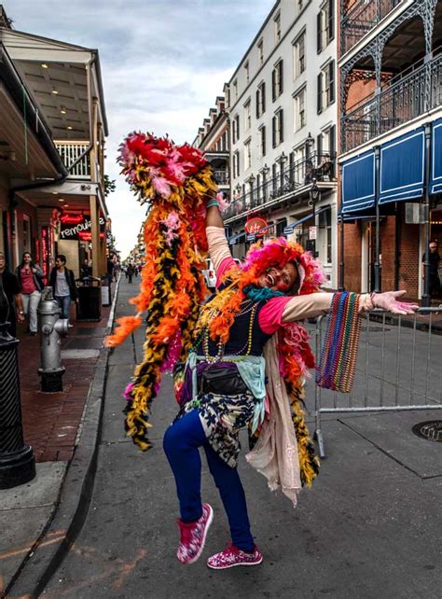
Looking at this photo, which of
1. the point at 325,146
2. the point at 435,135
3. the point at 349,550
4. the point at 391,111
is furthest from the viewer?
the point at 325,146

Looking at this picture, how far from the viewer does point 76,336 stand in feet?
35.0

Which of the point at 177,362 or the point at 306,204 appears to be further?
the point at 306,204

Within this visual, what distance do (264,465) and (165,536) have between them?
0.85m

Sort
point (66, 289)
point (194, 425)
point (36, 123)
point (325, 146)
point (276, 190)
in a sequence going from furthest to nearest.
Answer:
1. point (276, 190)
2. point (325, 146)
3. point (66, 289)
4. point (36, 123)
5. point (194, 425)

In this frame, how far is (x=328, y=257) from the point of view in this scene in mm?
24547

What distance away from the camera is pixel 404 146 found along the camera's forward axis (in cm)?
1504

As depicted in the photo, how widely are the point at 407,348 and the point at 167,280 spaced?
7521 mm

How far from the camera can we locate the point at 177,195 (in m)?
2.58

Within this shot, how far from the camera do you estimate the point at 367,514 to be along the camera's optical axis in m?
3.27

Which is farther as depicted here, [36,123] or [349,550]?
[36,123]

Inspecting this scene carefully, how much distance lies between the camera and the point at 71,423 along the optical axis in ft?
16.2

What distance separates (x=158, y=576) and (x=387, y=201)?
15.1 metres

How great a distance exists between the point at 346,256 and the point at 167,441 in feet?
69.6

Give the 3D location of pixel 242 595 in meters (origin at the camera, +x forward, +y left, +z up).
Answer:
(2.47, -0.11, -1.53)

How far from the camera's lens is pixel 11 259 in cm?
1341

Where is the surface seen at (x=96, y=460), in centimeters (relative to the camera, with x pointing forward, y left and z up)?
(427, 111, -143)

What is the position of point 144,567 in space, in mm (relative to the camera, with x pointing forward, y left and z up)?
(2725, 437, -1524)

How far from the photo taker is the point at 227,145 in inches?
1786

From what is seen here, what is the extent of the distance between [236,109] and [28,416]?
40767mm

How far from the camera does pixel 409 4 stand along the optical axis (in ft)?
48.1

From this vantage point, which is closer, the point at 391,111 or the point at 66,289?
the point at 66,289

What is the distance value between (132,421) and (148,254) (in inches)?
36.8
